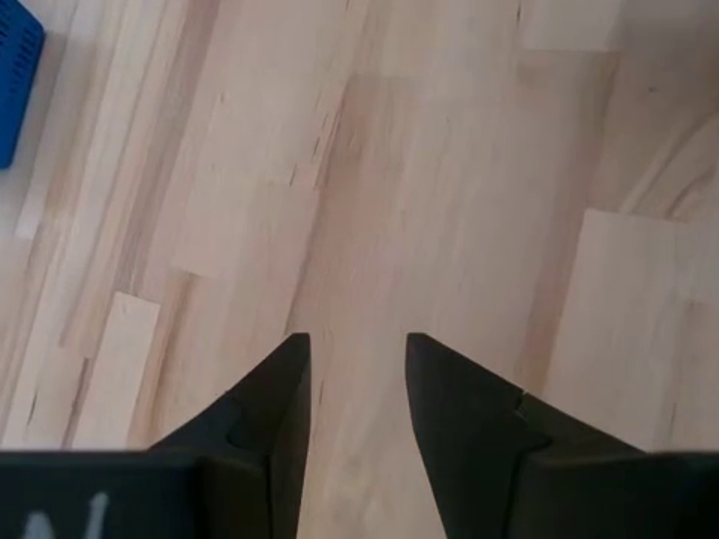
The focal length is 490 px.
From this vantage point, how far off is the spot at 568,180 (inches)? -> Roughly 9.8 inches.
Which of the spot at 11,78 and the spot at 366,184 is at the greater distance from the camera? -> Looks like the spot at 11,78.
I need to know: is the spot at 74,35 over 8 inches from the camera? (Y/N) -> Y
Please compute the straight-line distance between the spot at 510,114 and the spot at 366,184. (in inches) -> Approximately 3.3 inches.
